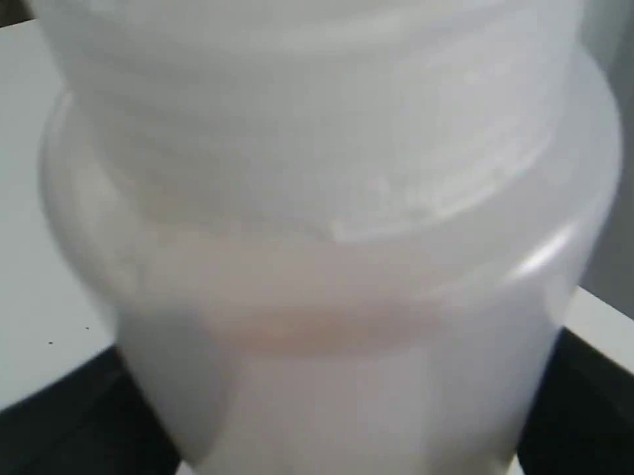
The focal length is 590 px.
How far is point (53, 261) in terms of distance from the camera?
0.45 meters

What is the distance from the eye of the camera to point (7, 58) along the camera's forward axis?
643 millimetres

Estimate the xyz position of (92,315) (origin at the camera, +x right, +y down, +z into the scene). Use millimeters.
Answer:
(-153, 53, 416)

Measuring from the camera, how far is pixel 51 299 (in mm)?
423

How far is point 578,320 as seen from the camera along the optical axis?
0.46m

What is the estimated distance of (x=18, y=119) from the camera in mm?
566

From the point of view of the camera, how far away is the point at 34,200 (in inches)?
19.34

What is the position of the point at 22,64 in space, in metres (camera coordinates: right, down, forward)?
(-0.309, -0.183, 0.637)

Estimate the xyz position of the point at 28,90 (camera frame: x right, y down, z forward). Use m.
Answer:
(-0.286, -0.147, 0.604)

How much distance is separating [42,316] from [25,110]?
0.845 ft

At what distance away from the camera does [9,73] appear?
2.040 ft

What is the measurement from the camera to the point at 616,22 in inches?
34.00

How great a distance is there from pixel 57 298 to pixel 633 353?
16.64 inches

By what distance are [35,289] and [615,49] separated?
0.85 m

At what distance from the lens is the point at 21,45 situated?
0.66 meters
